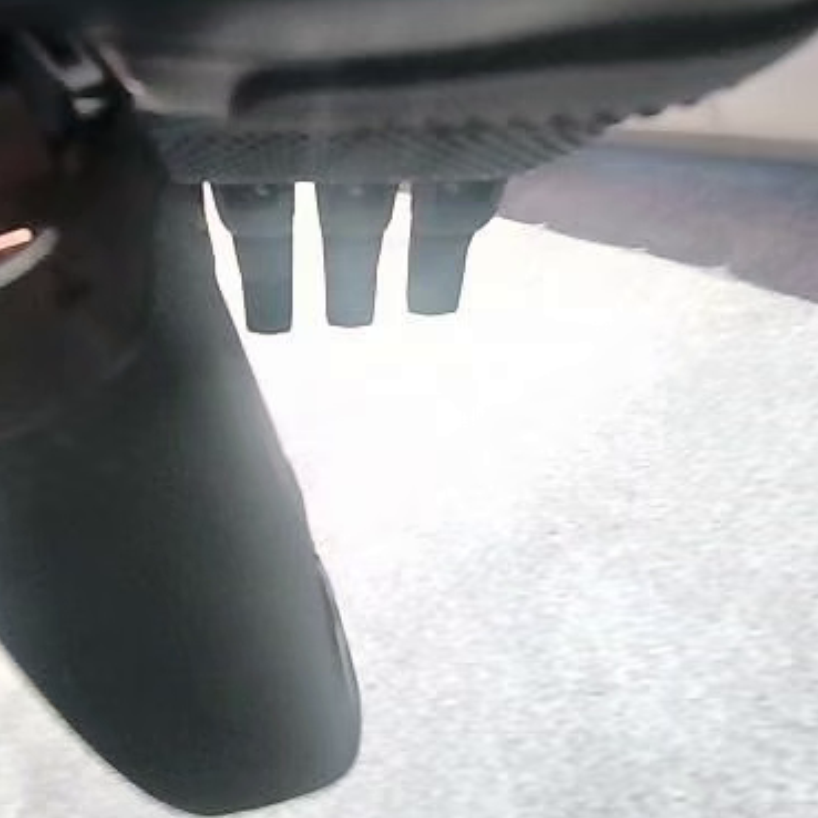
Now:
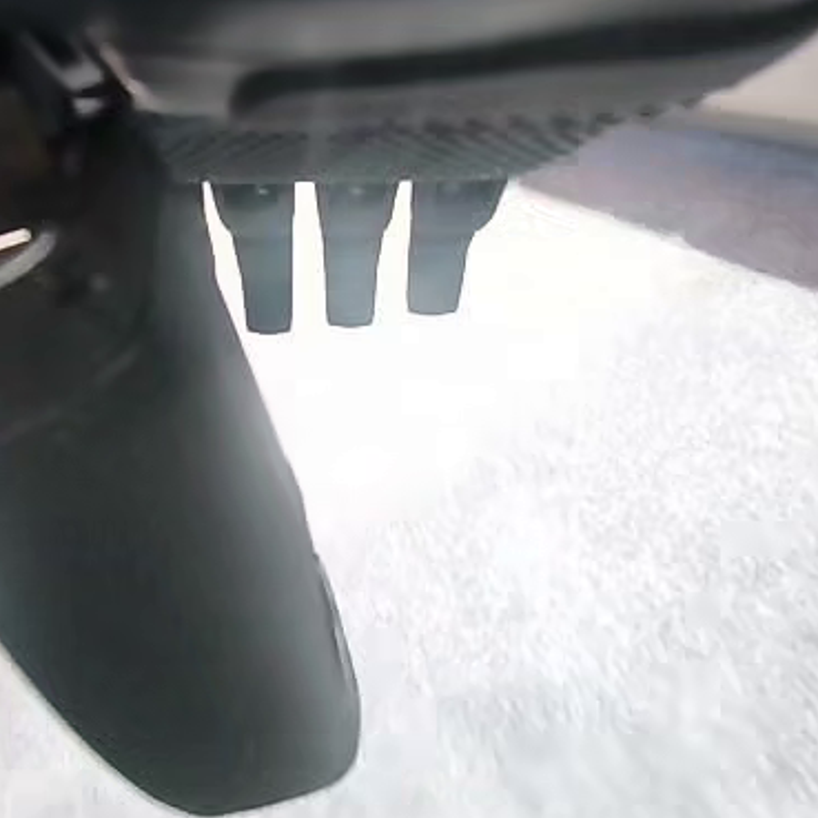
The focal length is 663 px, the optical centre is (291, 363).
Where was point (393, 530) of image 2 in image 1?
[450, 597]
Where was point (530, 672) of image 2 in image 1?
[616, 753]
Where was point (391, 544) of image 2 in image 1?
[449, 612]
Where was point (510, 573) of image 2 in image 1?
[582, 640]
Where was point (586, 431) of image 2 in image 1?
[647, 480]
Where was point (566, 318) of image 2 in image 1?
[611, 360]
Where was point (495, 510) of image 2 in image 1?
[558, 571]
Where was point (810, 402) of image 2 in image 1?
out of view
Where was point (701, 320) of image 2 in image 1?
[757, 355]
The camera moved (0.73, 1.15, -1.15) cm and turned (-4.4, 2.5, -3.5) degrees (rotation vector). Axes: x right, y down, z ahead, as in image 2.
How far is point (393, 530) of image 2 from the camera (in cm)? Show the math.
Match in image 1: (450, 597)
Lens distortion: small
With the camera's turn undone = (450, 597) rotated by (4.4, -2.5, 3.5) degrees = (404, 547)
Parallax in y = 547 - 530 = 17 px
Pixels from centre = 547 - 363 = 184 px
Depth = (focal length * move down - pixels from centre * move ahead) / parallax = (663 * 1.15 - 184 * (-1.15)) / 17 = (762.45 - (-211.6)) / 17 = 974.05 / 17 = 57.3 cm
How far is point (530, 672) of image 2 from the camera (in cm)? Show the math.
Match in image 1: (616, 753)
Lens distortion: small
With the camera's turn undone = (616, 753) rotated by (4.4, -2.5, 3.5) degrees = (547, 698)
Parallax in y = 698 - 672 = 26 px
Pixels from centre = 698 - 363 = 335 px
Depth = (focal length * move down - pixels from centre * move ahead) / parallax = (663 * 1.15 - 335 * (-1.15)) / 26 = (762.45 - (-385.25)) / 26 = 1147.7 / 26 = 44.1 cm
